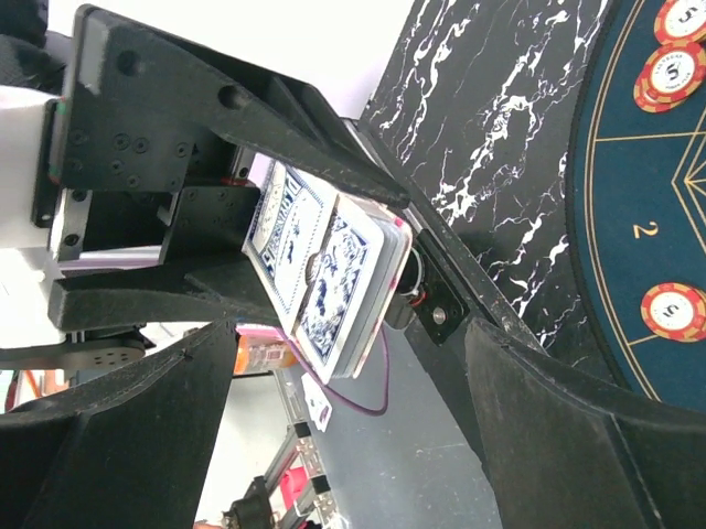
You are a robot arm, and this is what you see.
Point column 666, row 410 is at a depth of 71 millimeters.
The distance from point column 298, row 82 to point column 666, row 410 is 188 millimeters.
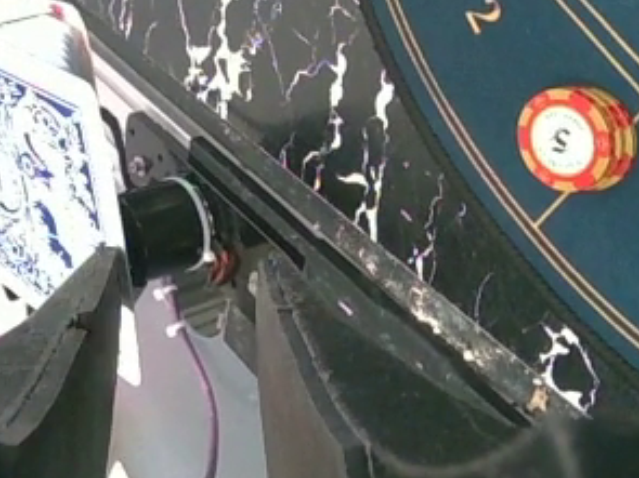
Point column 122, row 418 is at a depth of 797 millimeters.
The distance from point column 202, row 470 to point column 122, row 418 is 141 millimeters.
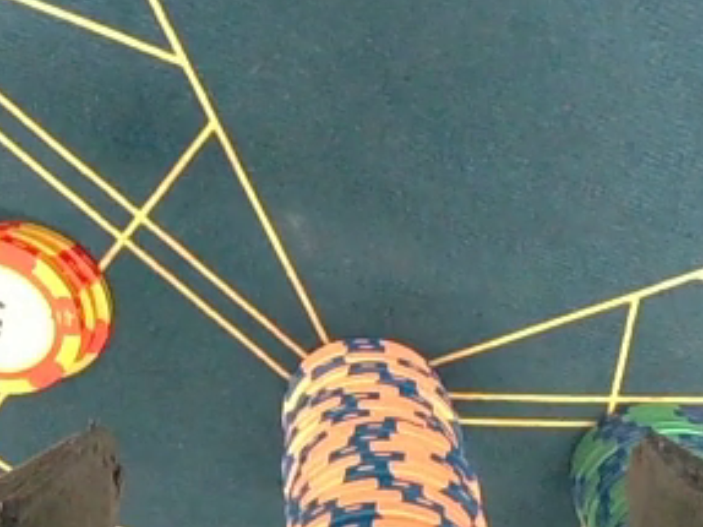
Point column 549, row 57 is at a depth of 195 millimeters.
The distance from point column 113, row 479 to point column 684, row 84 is 134 millimeters.
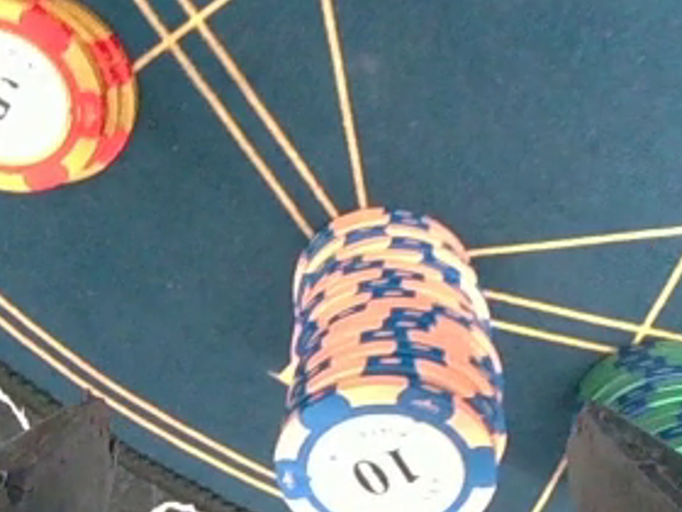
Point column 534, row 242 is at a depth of 206 millimeters.
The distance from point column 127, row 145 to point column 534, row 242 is 88 millimeters.
